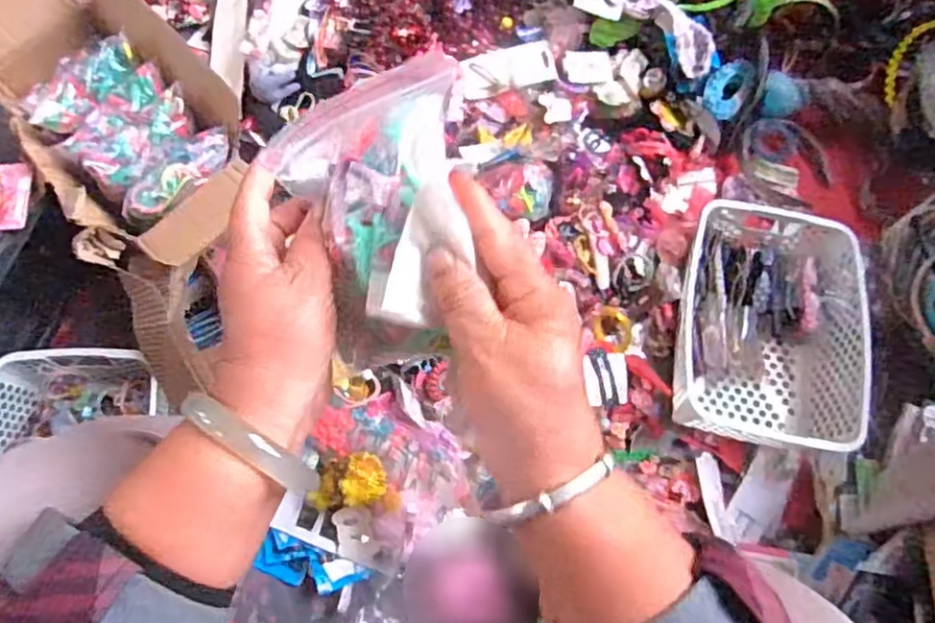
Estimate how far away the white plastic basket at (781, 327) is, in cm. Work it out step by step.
Edge pixels: (772, 207), (772, 448)
Real span ~ 30.2 cm
Apparent span = 448 - 207 = 241 px
Focal length ~ 640 px
Depth = focal length * real span / apparent span = 640 * 30.2 / 241 = 80.2 cm
